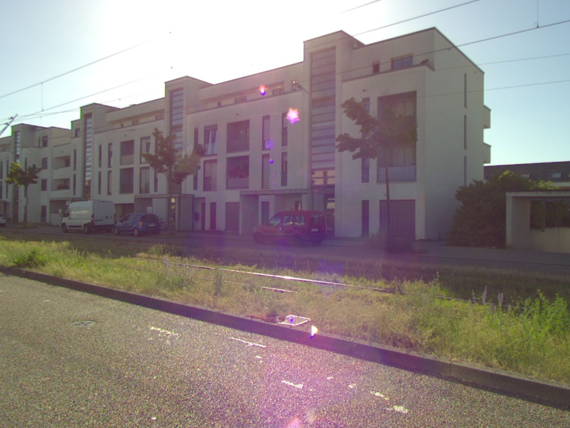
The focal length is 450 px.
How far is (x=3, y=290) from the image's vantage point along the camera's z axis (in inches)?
324

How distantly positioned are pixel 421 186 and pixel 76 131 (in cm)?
4413

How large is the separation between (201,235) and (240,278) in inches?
892

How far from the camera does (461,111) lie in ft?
101

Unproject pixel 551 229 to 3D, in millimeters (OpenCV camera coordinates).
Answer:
(14879, 825, 25558)

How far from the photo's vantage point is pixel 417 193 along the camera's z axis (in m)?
25.9

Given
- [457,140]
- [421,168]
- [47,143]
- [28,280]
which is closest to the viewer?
[28,280]

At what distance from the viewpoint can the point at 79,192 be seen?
164ft

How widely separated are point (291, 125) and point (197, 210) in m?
12.9

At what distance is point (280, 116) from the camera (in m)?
32.2

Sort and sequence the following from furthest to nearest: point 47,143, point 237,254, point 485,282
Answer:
point 47,143 → point 237,254 → point 485,282

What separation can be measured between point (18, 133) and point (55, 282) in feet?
201

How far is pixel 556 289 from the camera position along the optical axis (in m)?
9.36

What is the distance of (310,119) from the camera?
30.9m

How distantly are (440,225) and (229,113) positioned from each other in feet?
59.3

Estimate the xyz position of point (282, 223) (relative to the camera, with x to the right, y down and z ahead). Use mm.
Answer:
(-133, 425, 22392)

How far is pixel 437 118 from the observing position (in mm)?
27088

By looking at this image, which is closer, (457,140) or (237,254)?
(237,254)

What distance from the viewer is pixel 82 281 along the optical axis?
854cm

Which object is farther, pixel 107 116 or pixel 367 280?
pixel 107 116

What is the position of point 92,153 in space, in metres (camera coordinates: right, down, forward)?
(-20.97, -6.42, 48.33)

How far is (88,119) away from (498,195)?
4387cm

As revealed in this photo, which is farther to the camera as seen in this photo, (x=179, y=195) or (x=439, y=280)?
(x=179, y=195)
